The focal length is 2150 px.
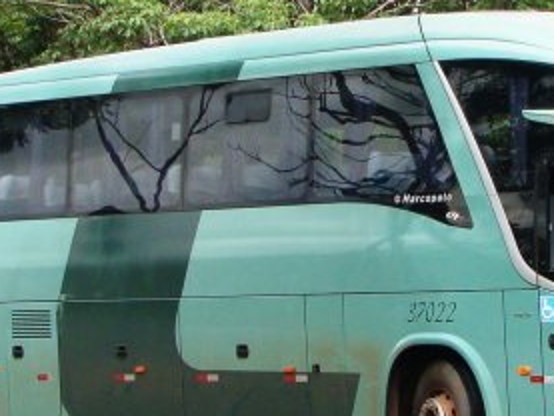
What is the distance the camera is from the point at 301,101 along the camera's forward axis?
1732 centimetres

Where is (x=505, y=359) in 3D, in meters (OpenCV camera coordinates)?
(1.66, 1.10, 15.59)

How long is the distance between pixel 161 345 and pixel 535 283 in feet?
13.5

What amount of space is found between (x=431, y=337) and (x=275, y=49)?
117 inches

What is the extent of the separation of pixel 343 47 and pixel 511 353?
9.95ft

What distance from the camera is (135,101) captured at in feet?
61.7

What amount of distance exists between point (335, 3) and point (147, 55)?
1844cm

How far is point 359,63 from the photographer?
16896 millimetres

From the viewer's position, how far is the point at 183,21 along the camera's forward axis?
1465 inches

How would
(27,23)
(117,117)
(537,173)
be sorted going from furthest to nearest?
(27,23), (117,117), (537,173)

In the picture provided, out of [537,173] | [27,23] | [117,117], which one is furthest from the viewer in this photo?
[27,23]

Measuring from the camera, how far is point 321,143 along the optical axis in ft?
55.7

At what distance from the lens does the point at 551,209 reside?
50.7 ft

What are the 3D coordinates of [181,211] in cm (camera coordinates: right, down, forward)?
(-81, 2, 1816)

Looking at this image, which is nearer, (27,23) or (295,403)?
(295,403)

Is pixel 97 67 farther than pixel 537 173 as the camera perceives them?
Yes

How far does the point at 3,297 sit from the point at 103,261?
1.48 meters

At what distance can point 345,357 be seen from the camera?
16.8 meters

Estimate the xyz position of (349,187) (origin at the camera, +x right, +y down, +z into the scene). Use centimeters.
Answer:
(56, -16, 1676)

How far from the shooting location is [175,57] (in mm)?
18619

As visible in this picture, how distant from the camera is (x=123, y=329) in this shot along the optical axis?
738 inches

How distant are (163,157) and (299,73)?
64.6 inches

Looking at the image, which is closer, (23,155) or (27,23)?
(23,155)
